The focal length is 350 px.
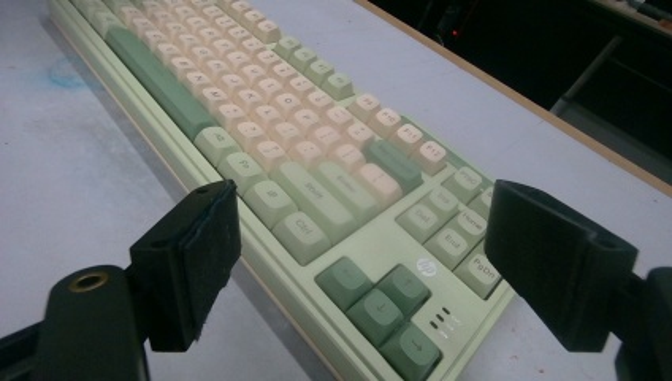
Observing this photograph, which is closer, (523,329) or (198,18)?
(523,329)

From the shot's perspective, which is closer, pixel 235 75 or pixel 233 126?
pixel 233 126

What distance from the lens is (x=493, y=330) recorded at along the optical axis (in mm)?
181

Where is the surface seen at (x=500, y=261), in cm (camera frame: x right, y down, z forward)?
(4.4, 1.9, 9.2)

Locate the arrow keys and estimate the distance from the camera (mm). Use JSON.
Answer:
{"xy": [378, 307], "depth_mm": 139}

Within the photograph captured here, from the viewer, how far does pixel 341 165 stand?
19.6 centimetres

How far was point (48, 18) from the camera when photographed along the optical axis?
268 mm

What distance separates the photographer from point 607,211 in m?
0.30

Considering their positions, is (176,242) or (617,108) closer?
(176,242)

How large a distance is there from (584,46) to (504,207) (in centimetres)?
167.0

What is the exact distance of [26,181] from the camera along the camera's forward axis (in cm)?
16.6

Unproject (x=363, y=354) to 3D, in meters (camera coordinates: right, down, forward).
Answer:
(0.011, 0.062, 0.129)

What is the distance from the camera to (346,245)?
0.16 metres

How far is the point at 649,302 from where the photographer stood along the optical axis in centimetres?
5.9

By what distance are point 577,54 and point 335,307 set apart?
1.68 m

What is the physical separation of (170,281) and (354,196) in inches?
4.75

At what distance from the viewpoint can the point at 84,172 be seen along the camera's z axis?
0.18 metres

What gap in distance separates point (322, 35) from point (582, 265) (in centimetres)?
38.5
